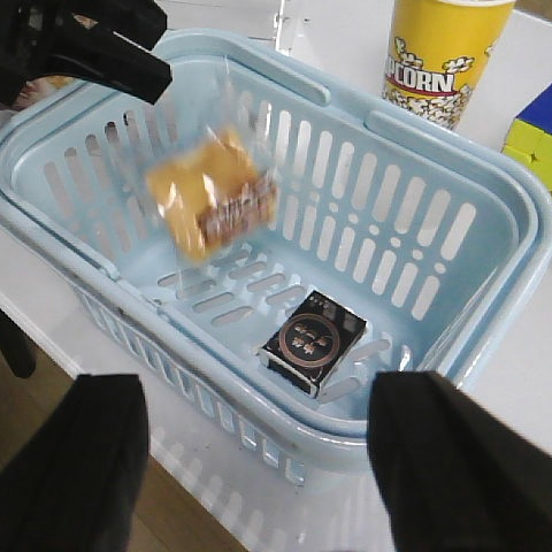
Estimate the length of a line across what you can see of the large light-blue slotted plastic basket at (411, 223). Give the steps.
Real size ~ 26.0 cm
Opposite edges: (145, 365), (366, 94)
Apparent size = sqrt((366 - 145)**2 + (365 - 94)**2) = 350 px
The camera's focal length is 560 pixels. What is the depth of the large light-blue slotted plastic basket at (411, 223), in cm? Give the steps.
Distance = focal length * real size / apparent size = 560 * 26.0 / 350 = 41.6 cm
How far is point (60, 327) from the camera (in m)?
0.494
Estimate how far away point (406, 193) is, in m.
0.401
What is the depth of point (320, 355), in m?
0.439
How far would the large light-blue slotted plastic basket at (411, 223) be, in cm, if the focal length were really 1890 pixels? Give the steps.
Distance = focal length * real size / apparent size = 1890 * 26.0 / 350 = 140.4 cm
